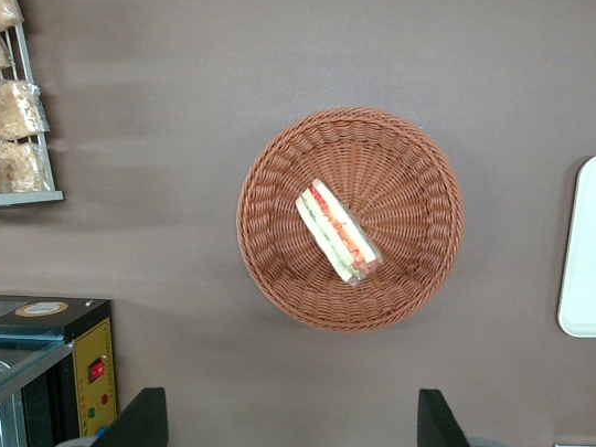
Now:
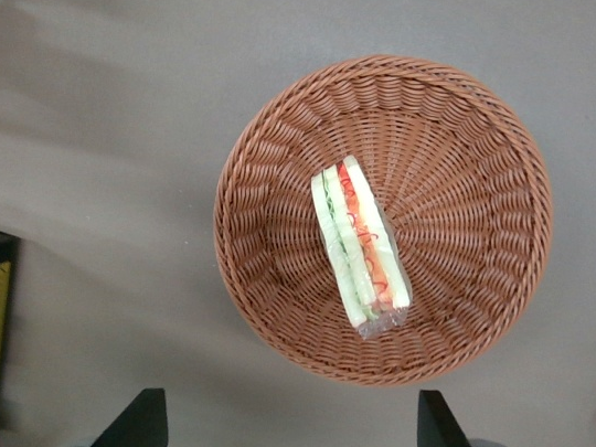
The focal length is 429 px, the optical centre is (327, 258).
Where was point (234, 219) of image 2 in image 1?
[252, 241]
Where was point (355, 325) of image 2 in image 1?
[346, 279]
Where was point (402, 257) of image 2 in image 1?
[371, 235]
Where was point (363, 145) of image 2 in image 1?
[322, 169]
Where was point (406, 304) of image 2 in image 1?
[374, 258]
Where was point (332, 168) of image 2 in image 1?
[307, 190]
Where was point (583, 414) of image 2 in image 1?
[538, 312]
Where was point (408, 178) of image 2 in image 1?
[358, 182]
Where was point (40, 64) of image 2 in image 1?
[100, 180]
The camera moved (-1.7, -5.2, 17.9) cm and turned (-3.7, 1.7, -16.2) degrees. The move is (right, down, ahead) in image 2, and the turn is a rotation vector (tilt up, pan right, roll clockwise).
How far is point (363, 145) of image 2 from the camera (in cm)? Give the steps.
In image 1: (322, 169)
Lens distortion: small
With the camera's turn undone = (322, 169) rotated by (3.7, -1.7, 16.2) degrees = (339, 140)
Parallax in x = 339 - 363 = -24 px
Pixels from centre = 339 - 327 = 12 px
Depth = (focal length * move right - pixels from centre * move ahead) / parallax = (429 * (-1.7) - 12 * 17.9) / (-24) = (-729.3 - 214.8) / (-24) = -944.1 / (-24) = 39.3 cm
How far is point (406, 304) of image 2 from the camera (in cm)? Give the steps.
In image 1: (374, 258)
Lens distortion: small
With the camera's turn undone = (374, 258) rotated by (3.7, -1.7, 16.2) degrees = (363, 242)
Parallax in y = 242 - 304 = -62 px
Pixels from centre = 242 - 258 = -16 px
Depth = (focal length * move down - pixels from centre * move ahead) / parallax = (429 * (-5.2) - (-16) * 17.9) / (-62) = (-2230.8 - (-286.4)) / (-62) = -1944.4 / (-62) = 31.4 cm
